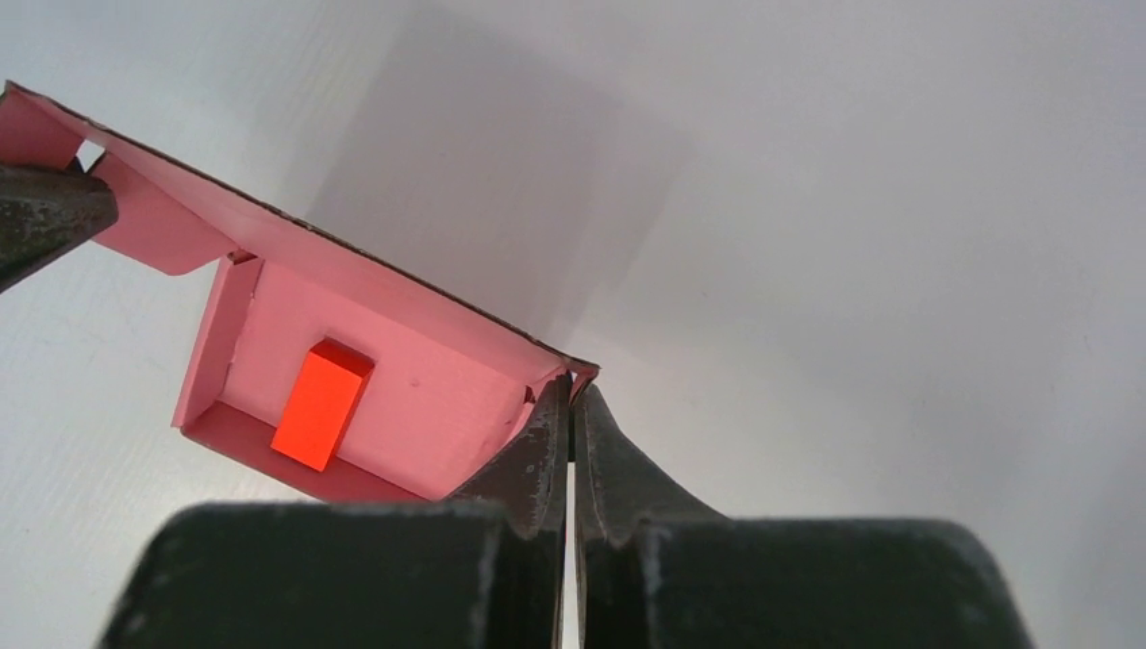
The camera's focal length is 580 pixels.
Bucketing x into two bins where bin 0 is the left half, which does the part of the pink paper box near [304, 291] fall in, column 1 or column 0?
Column 0.
Which half of the frame is the better place to drop a tool that must not touch the little red block near [335, 371], right or left?
Right.
What sign is the pink paper box near [304, 291]'s horizontal offset from centre if leftward counts as positive, negative or positive?
Positive.
